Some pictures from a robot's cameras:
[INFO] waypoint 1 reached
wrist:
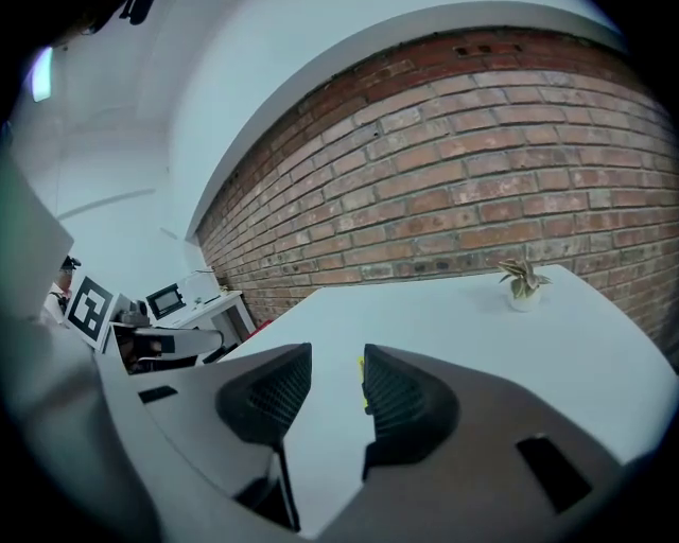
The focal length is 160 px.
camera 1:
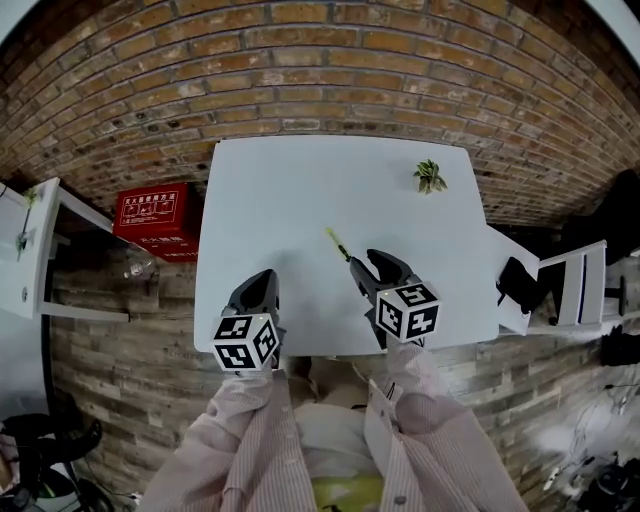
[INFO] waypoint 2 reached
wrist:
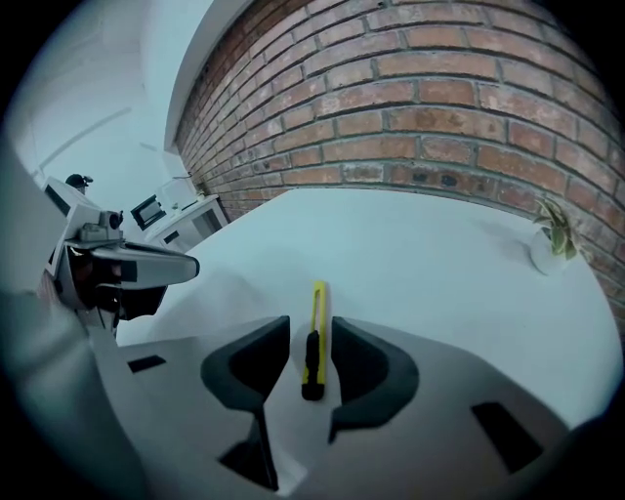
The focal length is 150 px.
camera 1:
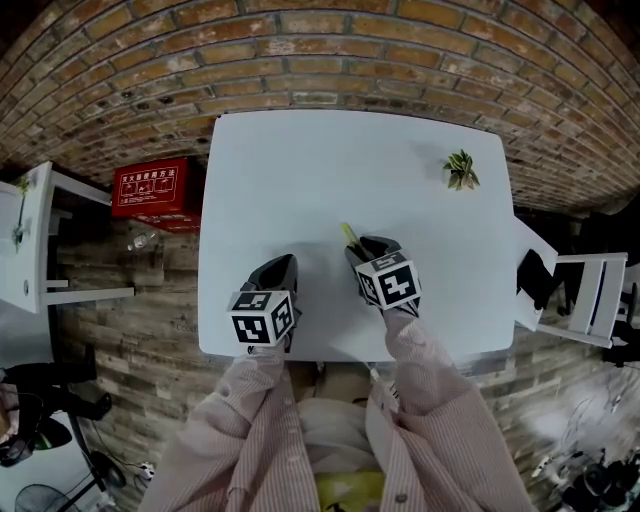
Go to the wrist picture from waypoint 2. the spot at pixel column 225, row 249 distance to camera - 10.2 inches
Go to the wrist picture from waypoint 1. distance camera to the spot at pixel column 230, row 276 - 44.8 inches
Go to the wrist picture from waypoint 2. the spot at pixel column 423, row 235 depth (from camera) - 6.9 inches
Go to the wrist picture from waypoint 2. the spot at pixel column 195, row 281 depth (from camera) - 7.8 inches
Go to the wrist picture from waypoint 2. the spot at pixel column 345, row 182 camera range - 14.6 inches
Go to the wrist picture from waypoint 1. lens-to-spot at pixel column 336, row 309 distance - 17.1 inches
